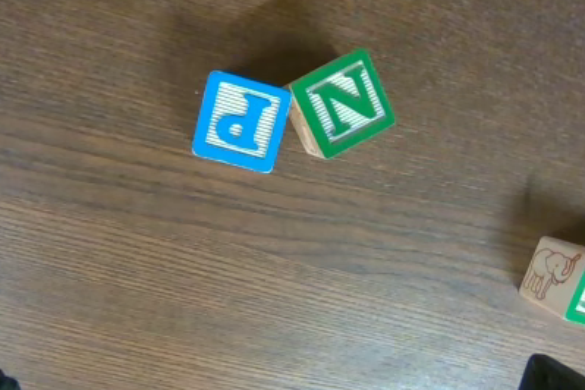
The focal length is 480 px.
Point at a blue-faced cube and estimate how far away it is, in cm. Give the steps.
Location: (245, 106)
Endpoints: (230, 163), (252, 81)
Span in pixels = √((252 − 230)² + (163 − 81)²) = 85 px
Actual span ≈ 3.0 cm
Depth = focal length × actual span / span in pixels = 480 × 3.0 / 85 = 16.9 cm
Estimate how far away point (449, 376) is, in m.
0.235
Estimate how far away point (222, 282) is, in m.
0.212
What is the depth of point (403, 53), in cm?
19.9
